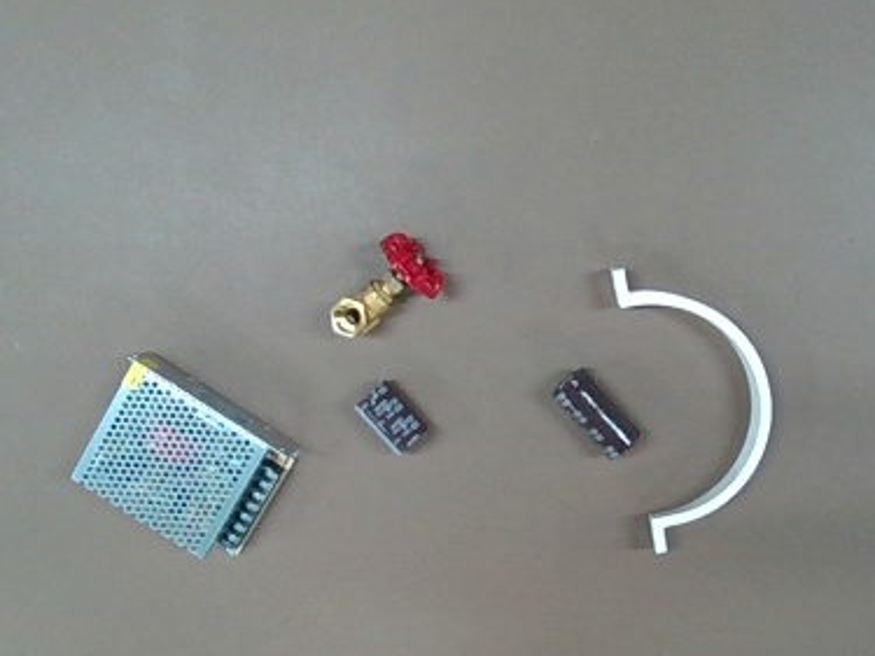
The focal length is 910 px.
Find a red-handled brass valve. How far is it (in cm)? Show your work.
Pixel: (411, 269)
Endpoints: (342, 335), (423, 254)
Apparent size = √((423 - 342)² + (335 - 254)²) = 115 px
True size ≈ 7.6 cm
Distance from the camera = focal length · true size / apparent size = 910 · 7.6 / 115 = 60.1 cm
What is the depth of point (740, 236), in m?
0.612
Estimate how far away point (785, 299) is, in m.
0.618
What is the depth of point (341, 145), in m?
0.618
